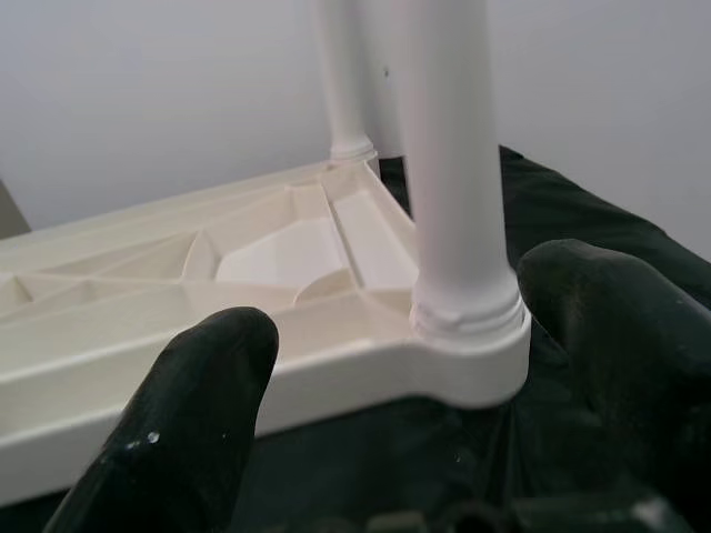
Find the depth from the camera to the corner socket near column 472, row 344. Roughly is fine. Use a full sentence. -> The distance between the lens and the corner socket near column 472, row 344 is 0.19 m.
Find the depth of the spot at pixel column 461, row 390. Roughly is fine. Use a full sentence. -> The distance between the lens and the spot at pixel column 461, row 390 is 0.19 m.
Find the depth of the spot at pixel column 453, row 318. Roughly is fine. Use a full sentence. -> The distance between the lens and the spot at pixel column 453, row 318 is 0.19 m.
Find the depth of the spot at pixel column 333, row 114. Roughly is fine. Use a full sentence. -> The distance between the lens and the spot at pixel column 333, row 114 is 0.48 m.
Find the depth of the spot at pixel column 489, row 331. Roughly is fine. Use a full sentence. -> The distance between the lens and the spot at pixel column 489, row 331 is 0.18 m.
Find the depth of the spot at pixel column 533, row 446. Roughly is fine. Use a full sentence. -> The distance between the lens and the spot at pixel column 533, row 446 is 0.17 m.
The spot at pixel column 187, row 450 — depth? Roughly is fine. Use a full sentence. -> The depth of the spot at pixel column 187, row 450 is 0.06 m.
